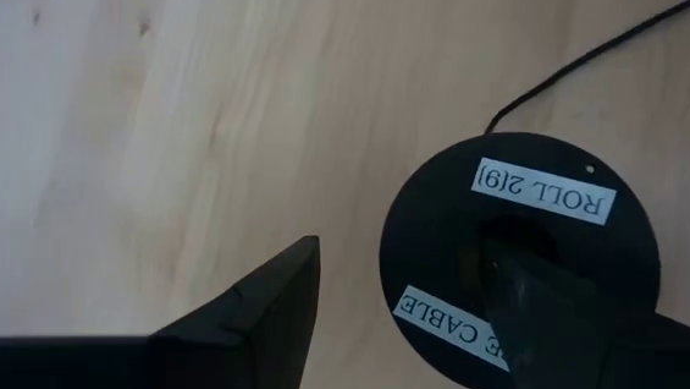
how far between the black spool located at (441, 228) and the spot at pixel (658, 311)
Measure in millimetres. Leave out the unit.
73
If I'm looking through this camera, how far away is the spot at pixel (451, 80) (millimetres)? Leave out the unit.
137
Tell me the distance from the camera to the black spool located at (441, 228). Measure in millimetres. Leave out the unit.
102
